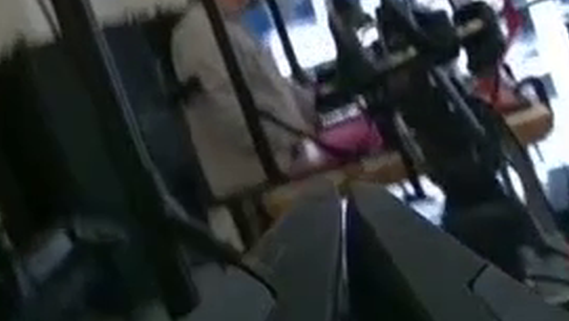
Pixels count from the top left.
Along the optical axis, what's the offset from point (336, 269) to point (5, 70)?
44.5 inches
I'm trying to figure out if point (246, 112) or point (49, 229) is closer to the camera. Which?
point (49, 229)
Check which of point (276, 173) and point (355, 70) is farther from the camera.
point (276, 173)
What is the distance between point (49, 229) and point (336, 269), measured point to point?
44.7 inches
